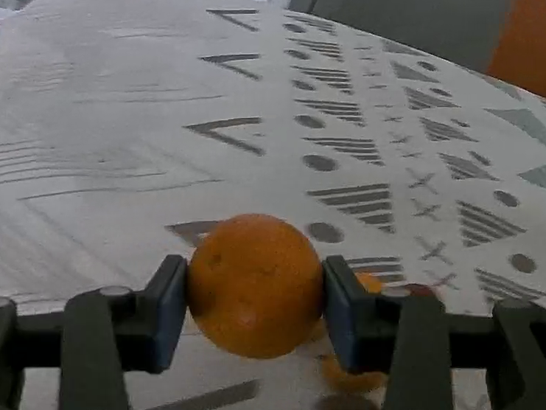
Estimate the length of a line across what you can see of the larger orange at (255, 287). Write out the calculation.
Actual size ≈ 3.8 cm
Edge pixels: (255, 214), (255, 358)
Size in the image = 358 - 214 = 144 px
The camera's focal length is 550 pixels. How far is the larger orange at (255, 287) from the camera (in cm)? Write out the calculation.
Depth = focal length * actual size / size in the image = 550 * 3.8 / 144 = 14.5 cm
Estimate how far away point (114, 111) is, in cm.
29.2
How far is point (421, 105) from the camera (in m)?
0.407
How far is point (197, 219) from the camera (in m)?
0.242
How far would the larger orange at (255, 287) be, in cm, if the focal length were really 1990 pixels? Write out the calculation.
Depth = focal length * actual size / size in the image = 1990 * 3.8 / 144 = 52.5 cm
